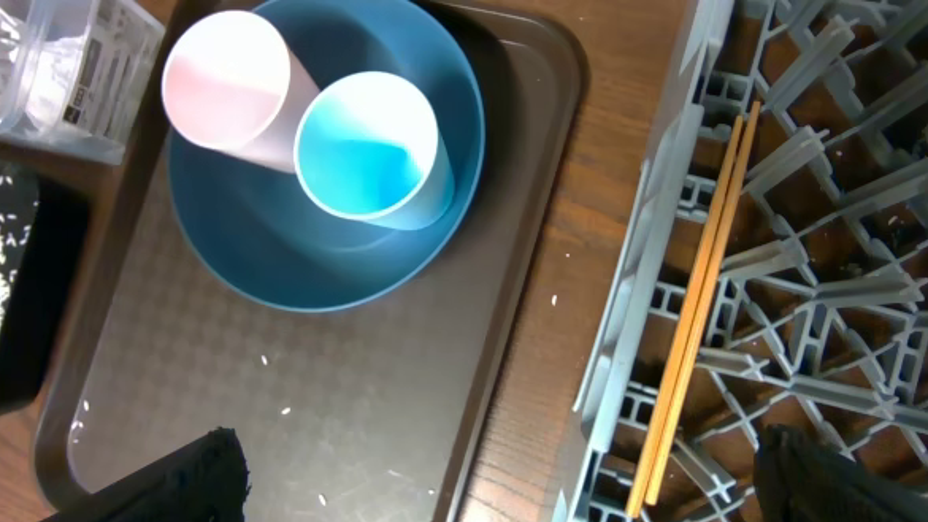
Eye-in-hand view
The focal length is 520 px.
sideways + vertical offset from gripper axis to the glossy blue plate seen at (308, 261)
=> 122 millimeters to the left, 59 millimeters down
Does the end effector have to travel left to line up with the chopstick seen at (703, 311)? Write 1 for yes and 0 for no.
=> 0
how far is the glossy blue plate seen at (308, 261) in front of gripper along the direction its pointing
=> 248 millimeters
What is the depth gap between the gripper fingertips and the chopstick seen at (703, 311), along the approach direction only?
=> 139 millimeters
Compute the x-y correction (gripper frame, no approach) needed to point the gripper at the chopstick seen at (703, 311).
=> 98 millimeters to the right, 39 millimeters down
